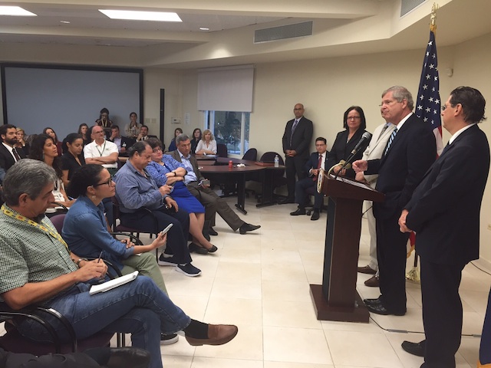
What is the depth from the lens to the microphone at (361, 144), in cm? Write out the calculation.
Edges: (368, 131), (353, 154)
Actual size across the view ≈ 19.5 cm
Size in pixels = √((368 - 353)² + (154 - 131)²) = 27 px
Focal length ≈ 390 px
Distance from the camera = focal length × actual size / size in pixels = 390 × 19.5 / 27 = 281.7 cm
